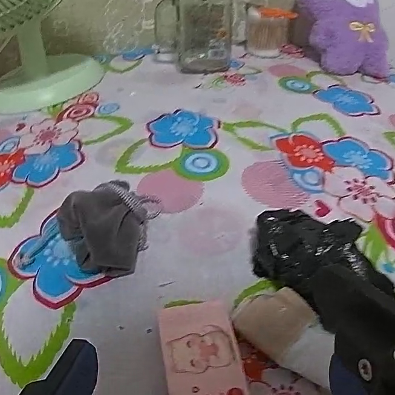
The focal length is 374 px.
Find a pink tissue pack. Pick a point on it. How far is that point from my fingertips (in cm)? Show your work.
Where the fingertips would meet: pixel (210, 344), depth: about 13.1 cm
Pink tissue pack: pixel (210, 383), depth: about 17.8 cm
Forward = object depth - fingertip depth = 17.8 - 13.1 = 4.7 cm
Right of the fingertips: about 0.0 cm
Down from the fingertips: about 3.4 cm
Straight-line distance = sqrt(forward^2 + right^2 + down^2) = sqrt(4.7^2 + 0.0^2 + 3.4^2) = 5.8 cm
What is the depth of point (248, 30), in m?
0.509
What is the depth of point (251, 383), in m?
0.189
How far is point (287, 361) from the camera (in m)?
0.188
